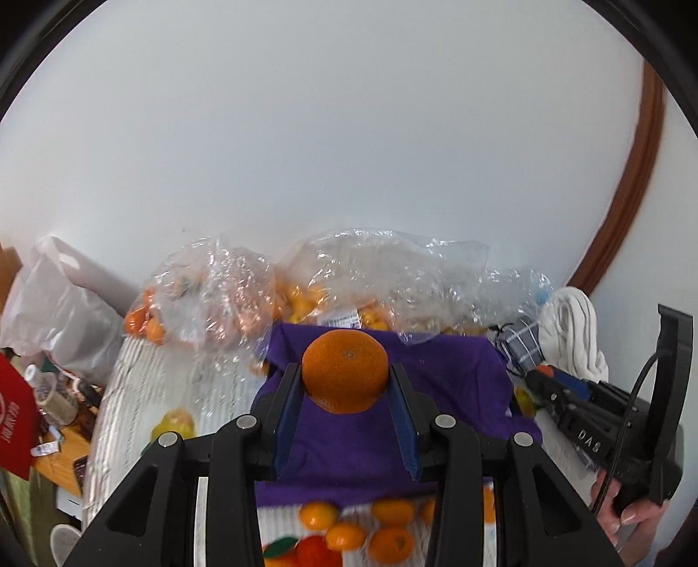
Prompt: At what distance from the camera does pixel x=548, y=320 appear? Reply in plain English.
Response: 0.408 m from the camera.

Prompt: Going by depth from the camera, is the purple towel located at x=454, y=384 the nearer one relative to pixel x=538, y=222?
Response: Yes

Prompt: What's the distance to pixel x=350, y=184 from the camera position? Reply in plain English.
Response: Close to 0.334 m.

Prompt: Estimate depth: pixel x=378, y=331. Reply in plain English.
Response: Close to 0.355 m.

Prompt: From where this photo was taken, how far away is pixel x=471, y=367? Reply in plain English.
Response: The camera is 0.364 m from pixel x=471, y=367.

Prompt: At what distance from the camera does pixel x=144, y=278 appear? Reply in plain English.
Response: It's about 0.378 m away.

